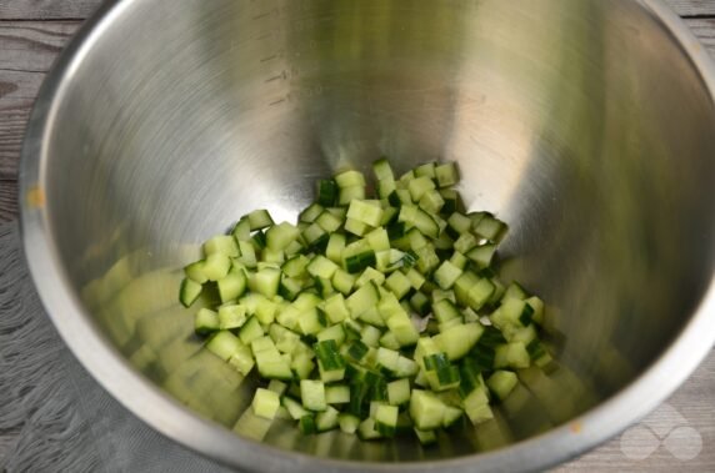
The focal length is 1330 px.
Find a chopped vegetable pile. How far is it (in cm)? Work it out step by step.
Location: (370, 308)
Edge pixels: (180, 291), (540, 323)
Size in the image = √((540 - 180)² + (323 - 291)²) = 361 px
True size ≈ 14.0 cm
Distance from the camera = focal length × true size / size in the image = 1330 × 14.0 / 361 = 51.6 cm
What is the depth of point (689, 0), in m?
0.62
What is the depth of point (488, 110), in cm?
54.0
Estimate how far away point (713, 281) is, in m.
0.43
